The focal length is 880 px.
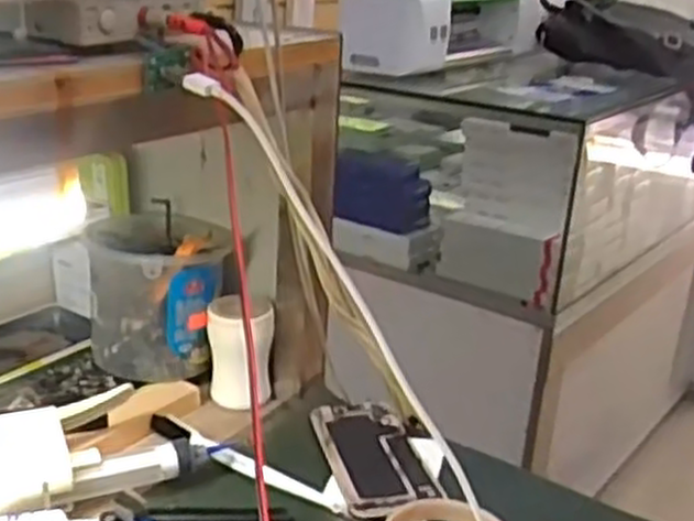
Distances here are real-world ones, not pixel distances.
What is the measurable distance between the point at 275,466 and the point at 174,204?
0.276m

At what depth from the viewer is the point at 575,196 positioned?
1.227m

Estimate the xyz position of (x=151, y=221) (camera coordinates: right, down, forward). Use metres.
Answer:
(-0.174, -0.034, 0.769)

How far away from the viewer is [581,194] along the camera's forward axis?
124.0 centimetres

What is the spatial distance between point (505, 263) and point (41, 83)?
939mm

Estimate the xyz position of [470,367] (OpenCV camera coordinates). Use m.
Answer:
(0.169, 0.148, 1.244)

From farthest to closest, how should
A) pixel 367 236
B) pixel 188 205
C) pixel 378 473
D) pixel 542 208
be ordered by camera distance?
pixel 367 236, pixel 542 208, pixel 188 205, pixel 378 473

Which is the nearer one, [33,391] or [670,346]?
[33,391]

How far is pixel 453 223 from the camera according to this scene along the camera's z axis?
52.99 inches

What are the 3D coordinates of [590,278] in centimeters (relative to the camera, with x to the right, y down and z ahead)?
(35.7, 2.6, 134.6)

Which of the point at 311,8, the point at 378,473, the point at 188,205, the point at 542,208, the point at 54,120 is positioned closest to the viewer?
the point at 54,120

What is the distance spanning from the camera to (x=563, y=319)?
128.7 cm

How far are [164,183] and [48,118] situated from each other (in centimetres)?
34.5

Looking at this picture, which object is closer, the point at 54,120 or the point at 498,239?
the point at 54,120

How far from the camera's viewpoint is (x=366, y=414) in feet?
2.354

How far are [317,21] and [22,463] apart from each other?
1.804 metres

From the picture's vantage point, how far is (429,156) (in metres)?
1.885

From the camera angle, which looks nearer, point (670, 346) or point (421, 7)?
point (421, 7)

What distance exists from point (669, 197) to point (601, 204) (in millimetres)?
293

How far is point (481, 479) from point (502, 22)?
1.160 metres

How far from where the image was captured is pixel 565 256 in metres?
1.267

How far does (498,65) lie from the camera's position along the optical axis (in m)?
1.649

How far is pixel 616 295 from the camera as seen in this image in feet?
4.852
